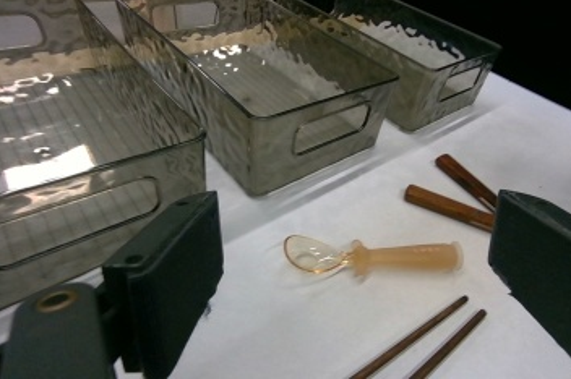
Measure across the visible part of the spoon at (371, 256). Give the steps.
Actual size ≈ 12.9 cm
Opposite edges: (285, 253), (460, 260)
Apparent size = √((460 − 285)² + (260 − 253)²) = 175 px
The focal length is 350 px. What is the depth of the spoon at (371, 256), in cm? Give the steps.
Depth = focal length × actual size ÷ apparent size = 350 × 12.9 ÷ 175 = 25.8 cm
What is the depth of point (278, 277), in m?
0.233
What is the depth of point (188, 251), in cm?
7.6
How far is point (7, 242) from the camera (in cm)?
21.7
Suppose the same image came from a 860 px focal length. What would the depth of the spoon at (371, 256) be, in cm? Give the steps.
Depth = focal length × actual size ÷ apparent size = 860 × 12.9 ÷ 175 = 63.4 cm
